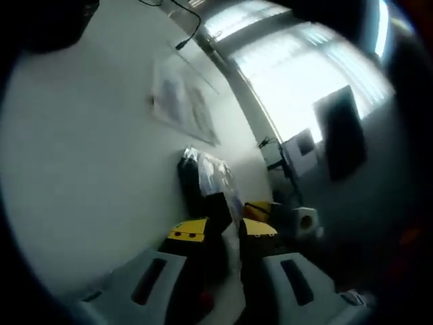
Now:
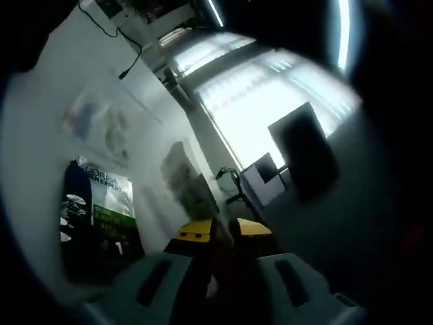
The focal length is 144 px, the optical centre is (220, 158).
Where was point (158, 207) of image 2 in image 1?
[242, 181]
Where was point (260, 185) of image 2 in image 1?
[297, 157]
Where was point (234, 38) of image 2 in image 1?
[265, 6]
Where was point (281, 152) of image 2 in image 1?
[321, 130]
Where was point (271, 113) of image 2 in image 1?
[309, 86]
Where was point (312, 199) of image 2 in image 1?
[341, 178]
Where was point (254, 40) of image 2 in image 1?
[288, 9]
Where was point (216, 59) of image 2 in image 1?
[250, 25]
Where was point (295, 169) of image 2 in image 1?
[331, 147]
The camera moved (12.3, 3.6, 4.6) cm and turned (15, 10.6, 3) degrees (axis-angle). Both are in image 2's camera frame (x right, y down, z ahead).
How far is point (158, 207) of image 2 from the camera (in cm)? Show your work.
In image 1: (242, 181)
Lens distortion: too large to triangulate
Depth by eye ≈ 25.9 cm
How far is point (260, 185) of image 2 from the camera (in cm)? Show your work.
In image 1: (297, 157)
Lens distortion: too large to triangulate
Depth by eye ≈ 96.5 cm
